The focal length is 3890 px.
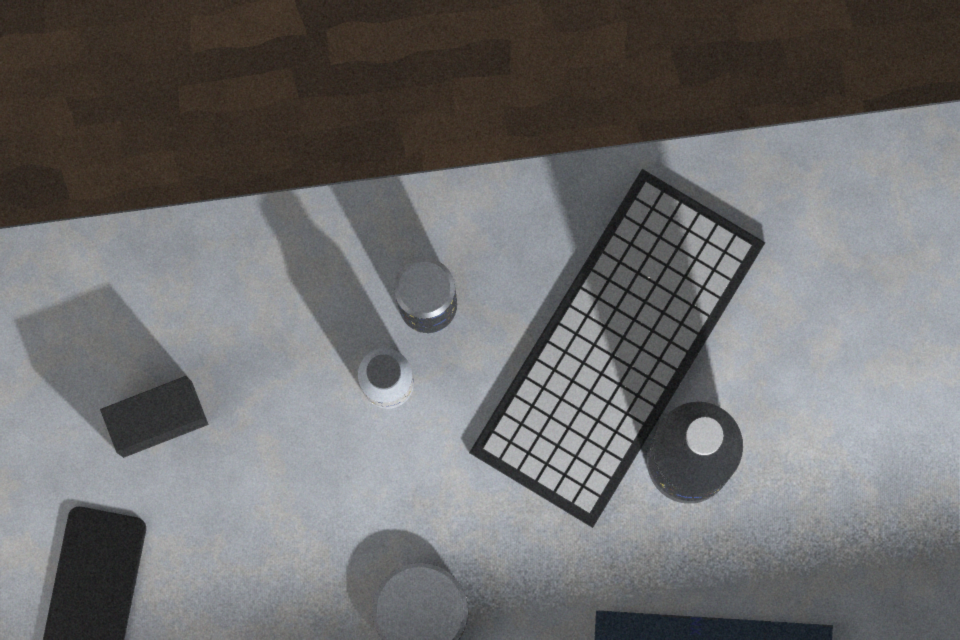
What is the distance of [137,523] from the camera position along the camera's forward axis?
11.459 feet

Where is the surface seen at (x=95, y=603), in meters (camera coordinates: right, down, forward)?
(-0.344, 0.254, 3.485)

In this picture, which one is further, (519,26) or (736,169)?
(519,26)

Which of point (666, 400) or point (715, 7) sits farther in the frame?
point (715, 7)

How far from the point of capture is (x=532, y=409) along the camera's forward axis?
137.46 inches

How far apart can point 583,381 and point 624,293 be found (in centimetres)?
8.8

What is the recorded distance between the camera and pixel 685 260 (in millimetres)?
3505

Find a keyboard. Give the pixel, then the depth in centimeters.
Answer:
[617, 348], 350.0 centimeters

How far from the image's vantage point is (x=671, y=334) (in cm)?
349.8

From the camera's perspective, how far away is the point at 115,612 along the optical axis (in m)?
3.48

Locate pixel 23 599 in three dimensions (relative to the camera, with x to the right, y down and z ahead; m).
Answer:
(-0.410, 0.251, 3.495)

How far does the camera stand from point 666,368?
3.49 m

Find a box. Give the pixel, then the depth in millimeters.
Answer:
(154,416), 3447 millimeters

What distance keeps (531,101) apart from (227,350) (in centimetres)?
101.7

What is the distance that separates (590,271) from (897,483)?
0.34 m

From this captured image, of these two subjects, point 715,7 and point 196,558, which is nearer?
point 196,558

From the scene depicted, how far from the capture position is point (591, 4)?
4.46m

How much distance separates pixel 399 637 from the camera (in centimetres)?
345.3

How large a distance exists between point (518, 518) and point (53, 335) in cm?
45.2
